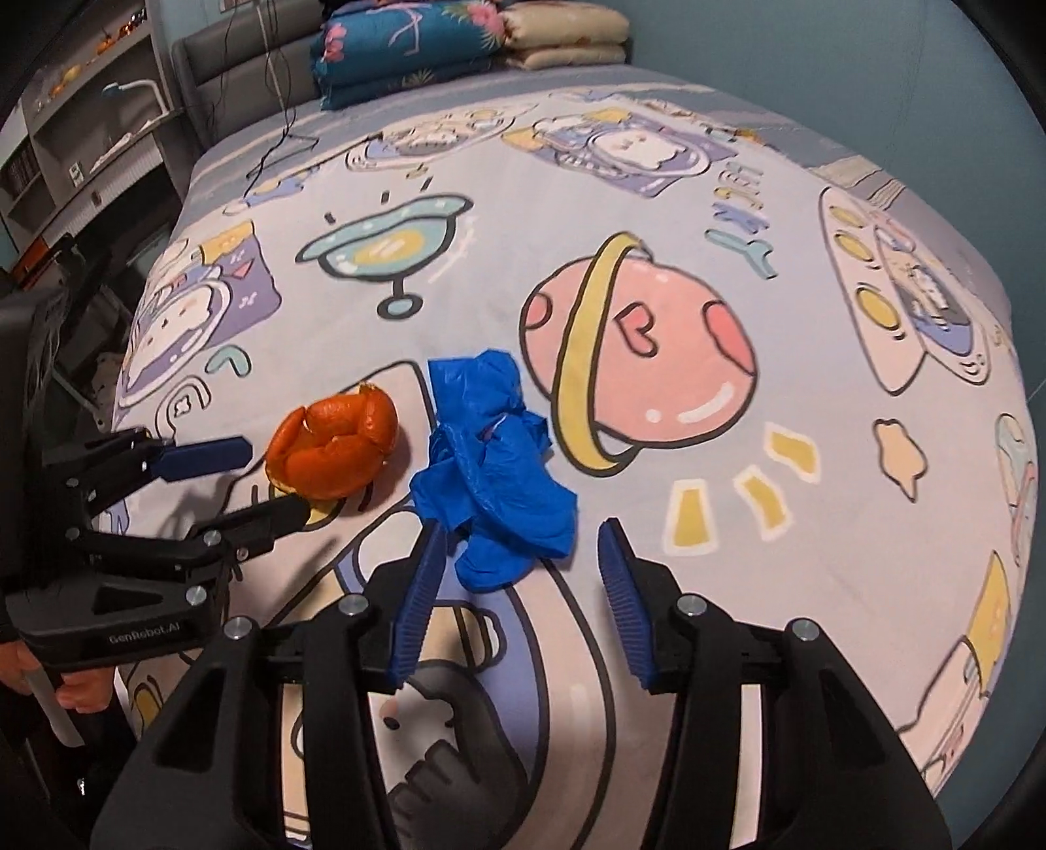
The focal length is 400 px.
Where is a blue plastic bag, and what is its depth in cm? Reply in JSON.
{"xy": [488, 482], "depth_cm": 15.1}
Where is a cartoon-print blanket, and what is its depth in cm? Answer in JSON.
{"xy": [768, 361], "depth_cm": 21.0}
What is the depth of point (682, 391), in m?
0.203
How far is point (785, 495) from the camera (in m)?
0.164
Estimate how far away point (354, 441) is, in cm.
16.4
